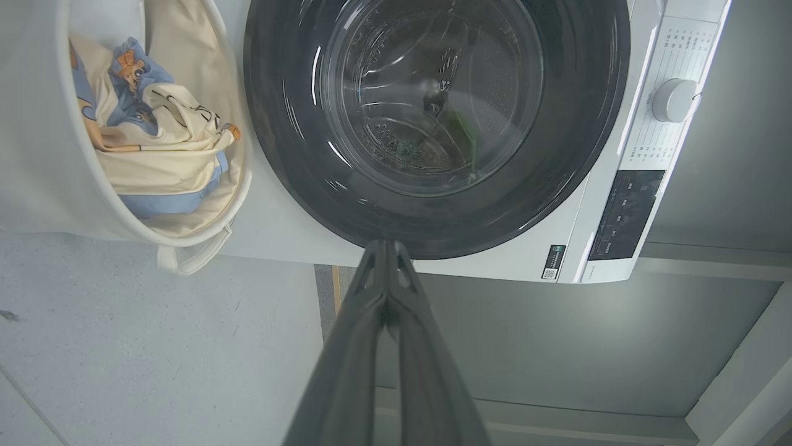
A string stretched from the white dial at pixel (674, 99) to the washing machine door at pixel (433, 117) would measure 32 cm.
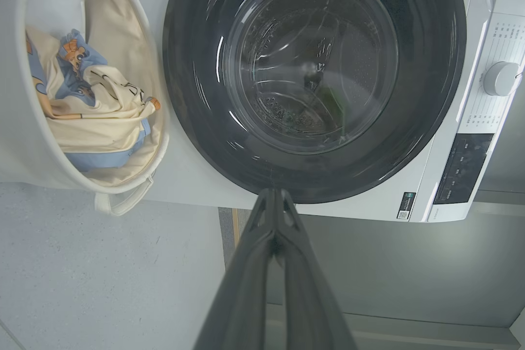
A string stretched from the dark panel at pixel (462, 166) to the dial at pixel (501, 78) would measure 17 cm.
